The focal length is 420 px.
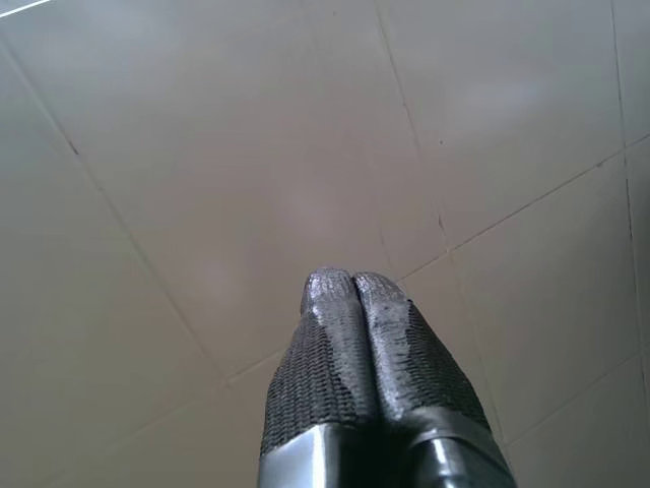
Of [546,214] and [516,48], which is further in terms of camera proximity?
[546,214]

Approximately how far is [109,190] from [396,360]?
0.693 ft

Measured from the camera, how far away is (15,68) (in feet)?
0.638

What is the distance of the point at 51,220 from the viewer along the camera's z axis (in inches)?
8.55

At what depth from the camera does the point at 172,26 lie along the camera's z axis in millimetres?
211

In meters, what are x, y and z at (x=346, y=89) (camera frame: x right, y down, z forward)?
(0.011, -0.093, 0.251)

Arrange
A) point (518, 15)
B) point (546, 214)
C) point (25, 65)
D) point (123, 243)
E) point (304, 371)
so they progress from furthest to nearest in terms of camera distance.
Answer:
point (546, 214)
point (518, 15)
point (123, 243)
point (25, 65)
point (304, 371)

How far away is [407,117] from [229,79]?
0.380 feet

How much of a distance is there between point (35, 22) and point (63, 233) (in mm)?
102

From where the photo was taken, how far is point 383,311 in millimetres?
70

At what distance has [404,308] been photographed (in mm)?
72

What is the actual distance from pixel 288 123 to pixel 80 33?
11.1cm

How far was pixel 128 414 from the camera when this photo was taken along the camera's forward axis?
0.878ft

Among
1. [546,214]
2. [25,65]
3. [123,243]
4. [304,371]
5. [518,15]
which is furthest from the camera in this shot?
[546,214]

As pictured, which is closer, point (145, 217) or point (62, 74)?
point (62, 74)

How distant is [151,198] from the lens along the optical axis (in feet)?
0.761

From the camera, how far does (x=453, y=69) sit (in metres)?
0.273

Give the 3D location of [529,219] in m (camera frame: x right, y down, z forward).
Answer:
(0.167, -0.020, 0.343)

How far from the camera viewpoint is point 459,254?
32.6 cm

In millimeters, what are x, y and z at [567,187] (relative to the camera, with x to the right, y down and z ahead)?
(202, -47, 348)

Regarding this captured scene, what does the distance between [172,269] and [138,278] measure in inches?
0.75

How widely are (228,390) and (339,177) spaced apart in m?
0.166

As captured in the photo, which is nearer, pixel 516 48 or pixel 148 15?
pixel 148 15
